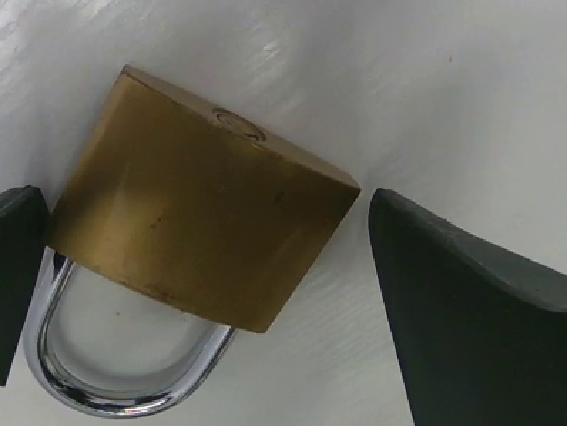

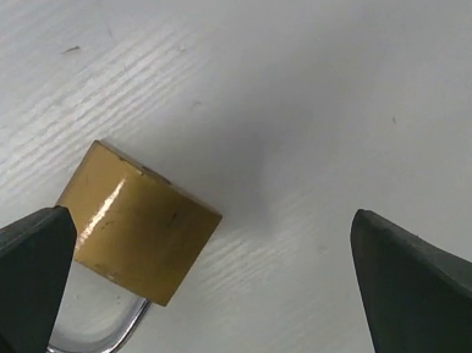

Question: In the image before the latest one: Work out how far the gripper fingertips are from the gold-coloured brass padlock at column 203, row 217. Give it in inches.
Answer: 0.6 inches.

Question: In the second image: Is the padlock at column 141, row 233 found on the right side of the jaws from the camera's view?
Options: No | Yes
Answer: No

